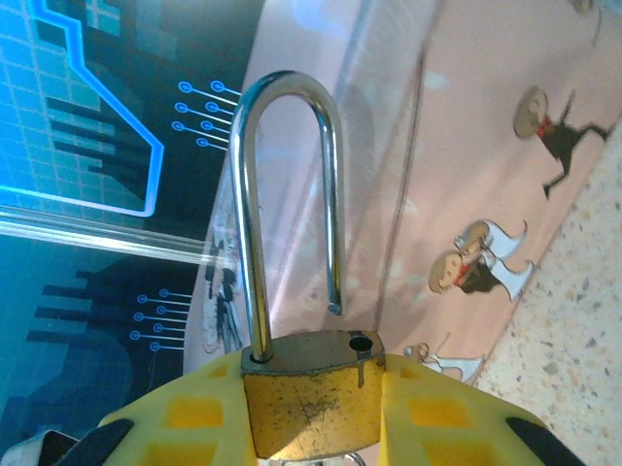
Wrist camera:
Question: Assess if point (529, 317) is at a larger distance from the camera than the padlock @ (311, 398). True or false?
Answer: true

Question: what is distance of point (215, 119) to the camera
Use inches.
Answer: 21.9 inches from the camera.

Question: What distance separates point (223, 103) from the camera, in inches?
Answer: Depth: 20.9 inches.

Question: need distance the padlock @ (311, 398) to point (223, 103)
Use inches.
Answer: Just about 20.4 inches.

